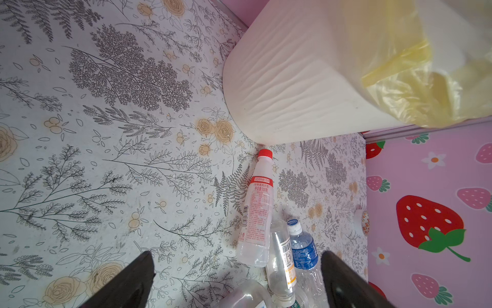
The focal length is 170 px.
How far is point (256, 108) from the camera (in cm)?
28.8
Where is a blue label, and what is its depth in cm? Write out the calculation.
Location: (305, 256)
Opposite edges: (302, 248), (309, 269)
Apparent size = sqrt((309 - 302)^2 + (269 - 248)^2) = 22 px
Actual size: about 4.6 cm
Distance from the camera = focal length * actual size / apparent size = 170 * 4.6 / 22 = 35.5 cm
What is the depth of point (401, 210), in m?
0.686
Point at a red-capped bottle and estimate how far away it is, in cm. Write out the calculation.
Location: (253, 242)
Opposite edges: (243, 205), (272, 209)
Apparent size = sqrt((272 - 243)^2 + (209 - 205)^2) = 29 px
Actual size: about 5.3 cm
Distance from the camera = focal length * actual size / apparent size = 170 * 5.3 / 29 = 31.1 cm
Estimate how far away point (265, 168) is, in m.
0.346
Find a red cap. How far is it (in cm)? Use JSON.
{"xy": [265, 152], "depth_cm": 36.4}
